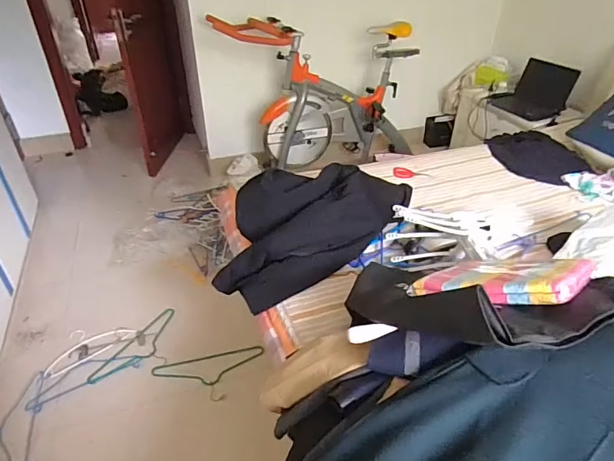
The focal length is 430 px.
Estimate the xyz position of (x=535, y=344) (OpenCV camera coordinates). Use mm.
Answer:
(384, 192, 727)

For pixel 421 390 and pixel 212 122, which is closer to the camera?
pixel 421 390

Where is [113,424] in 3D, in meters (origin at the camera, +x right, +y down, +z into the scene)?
(-0.667, 0.670, 1.489)

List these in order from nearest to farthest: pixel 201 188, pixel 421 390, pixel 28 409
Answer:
pixel 421 390
pixel 28 409
pixel 201 188

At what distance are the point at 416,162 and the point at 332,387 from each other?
4.483ft

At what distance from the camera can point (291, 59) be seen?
7.991 ft

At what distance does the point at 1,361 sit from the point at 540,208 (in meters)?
2.23

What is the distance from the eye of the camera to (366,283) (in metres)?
1.10

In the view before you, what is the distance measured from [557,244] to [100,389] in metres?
1.71

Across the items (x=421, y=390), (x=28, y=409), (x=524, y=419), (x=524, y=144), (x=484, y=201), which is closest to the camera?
(x=524, y=419)

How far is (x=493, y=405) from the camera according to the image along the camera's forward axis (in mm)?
723

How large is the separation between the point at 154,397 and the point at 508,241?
1395mm

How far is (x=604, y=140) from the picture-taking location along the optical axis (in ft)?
6.59

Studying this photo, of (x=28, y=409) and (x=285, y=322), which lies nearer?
(x=285, y=322)

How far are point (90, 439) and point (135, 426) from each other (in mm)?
143

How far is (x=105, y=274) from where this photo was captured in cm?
212.6

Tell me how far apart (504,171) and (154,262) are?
5.691 ft

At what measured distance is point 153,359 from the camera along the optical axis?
66.84 inches

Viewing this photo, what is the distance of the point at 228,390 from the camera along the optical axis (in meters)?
1.57

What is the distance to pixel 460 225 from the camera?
1326 mm

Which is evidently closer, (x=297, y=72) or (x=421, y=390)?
(x=421, y=390)

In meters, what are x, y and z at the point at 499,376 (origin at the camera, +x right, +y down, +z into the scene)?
(0.331, 0.252, 0.745)

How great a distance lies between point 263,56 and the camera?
2.63 meters
